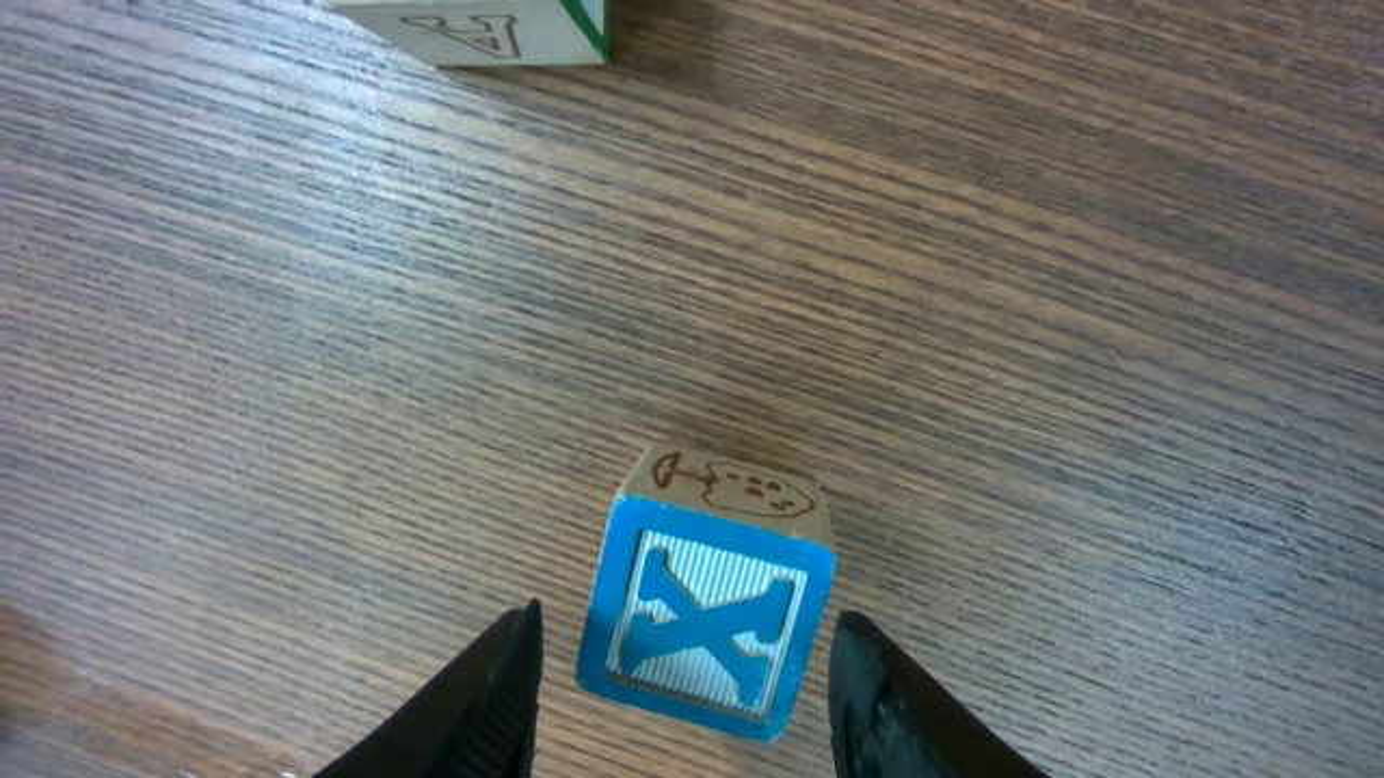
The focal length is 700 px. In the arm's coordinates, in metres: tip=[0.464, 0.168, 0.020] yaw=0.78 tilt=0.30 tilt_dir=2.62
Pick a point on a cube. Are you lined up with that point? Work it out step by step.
Cube: pixel (719, 560)
Spot straight below the gripper: (684, 644)
Offset right in the picture ≈ 0.006 m
Offset up in the picture ≈ 0.016 m
Picture right, in the arm's axes = (cos(yaw), sin(yaw)) = (cos(0.78), sin(0.78)) = (0.711, 0.703)
Picture up, in the arm's axes = (-sin(yaw), cos(yaw)) = (-0.703, 0.711)
Move = offset right × picture right + offset up × picture up = 0.006 × (0.711, 0.703) + 0.016 × (-0.703, 0.711) = (-0.007, 0.016) m
New position = tip + move = (0.464, 0.168) + (-0.007, 0.016) = (0.457, 0.184) m
Length of the move = √((-0.007)² + 0.016²) = 0.017 m
Lined up (within 0.02 m)? 0.017 < 0.02, so yes
